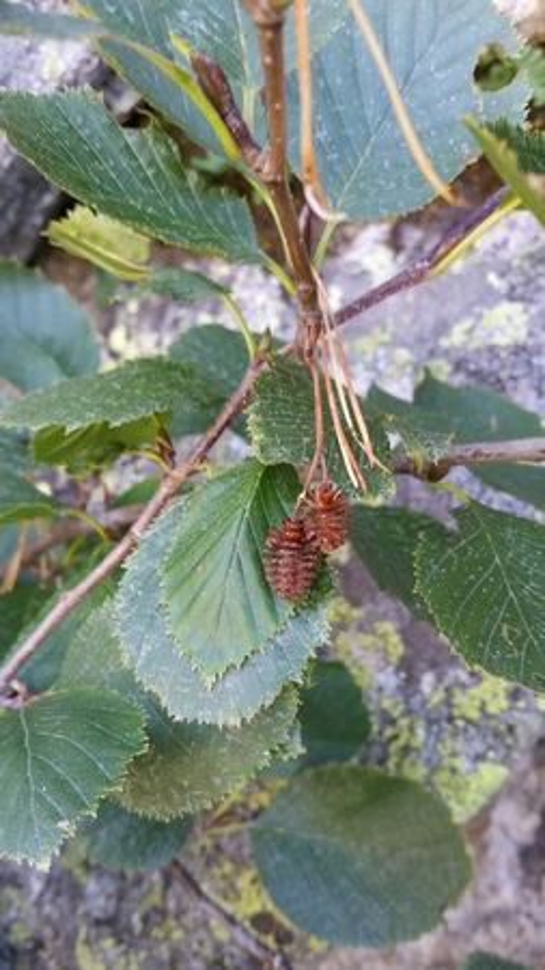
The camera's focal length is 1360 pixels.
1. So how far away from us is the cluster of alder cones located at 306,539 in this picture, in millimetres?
The camera is 231 millimetres from the cluster of alder cones located at 306,539.
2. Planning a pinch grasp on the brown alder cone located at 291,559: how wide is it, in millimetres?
Around 9 millimetres across.
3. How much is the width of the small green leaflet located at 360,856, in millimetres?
I'd put it at 43 millimetres.
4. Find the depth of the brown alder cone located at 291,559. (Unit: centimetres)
Estimated at 23 centimetres.
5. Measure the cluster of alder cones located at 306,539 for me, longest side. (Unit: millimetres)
It comes to about 20 millimetres.
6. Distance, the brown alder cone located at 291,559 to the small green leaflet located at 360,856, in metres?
About 0.12 metres apart.
